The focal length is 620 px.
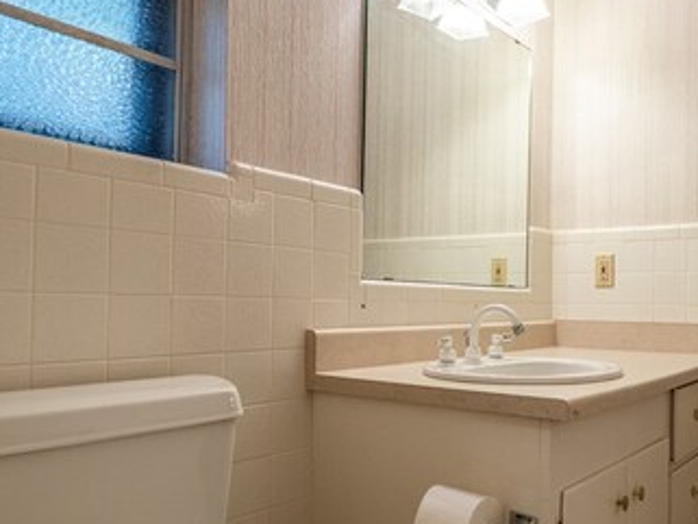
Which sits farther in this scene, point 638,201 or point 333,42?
point 638,201

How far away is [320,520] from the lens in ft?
4.50

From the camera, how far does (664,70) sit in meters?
1.94

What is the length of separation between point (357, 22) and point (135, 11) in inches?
19.5

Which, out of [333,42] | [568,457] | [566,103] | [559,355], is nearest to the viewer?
[568,457]

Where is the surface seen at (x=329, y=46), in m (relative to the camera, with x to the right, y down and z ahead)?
(-0.03, -0.50, 1.53)

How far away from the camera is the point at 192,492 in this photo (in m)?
0.99

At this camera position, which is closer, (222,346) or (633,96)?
(222,346)

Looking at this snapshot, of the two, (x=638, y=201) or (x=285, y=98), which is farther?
(x=638, y=201)

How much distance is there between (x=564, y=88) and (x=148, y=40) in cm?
146

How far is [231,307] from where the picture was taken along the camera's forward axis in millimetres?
1305

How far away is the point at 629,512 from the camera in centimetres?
120

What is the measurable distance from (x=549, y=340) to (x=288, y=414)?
3.66 ft

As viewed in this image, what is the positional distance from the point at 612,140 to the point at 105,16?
154 cm

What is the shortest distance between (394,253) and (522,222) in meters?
0.65

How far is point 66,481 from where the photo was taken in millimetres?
874

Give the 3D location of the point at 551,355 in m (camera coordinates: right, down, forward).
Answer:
(0.63, 0.29, 1.81)

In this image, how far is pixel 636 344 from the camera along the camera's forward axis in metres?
1.92

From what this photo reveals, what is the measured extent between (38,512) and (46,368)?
0.29 m

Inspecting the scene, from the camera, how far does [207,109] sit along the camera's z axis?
1.37m

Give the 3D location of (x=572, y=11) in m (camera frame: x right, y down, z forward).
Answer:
(0.84, -0.93, 2.23)

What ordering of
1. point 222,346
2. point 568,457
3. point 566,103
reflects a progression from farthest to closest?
1. point 566,103
2. point 222,346
3. point 568,457

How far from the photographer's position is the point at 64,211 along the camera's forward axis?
44.0 inches
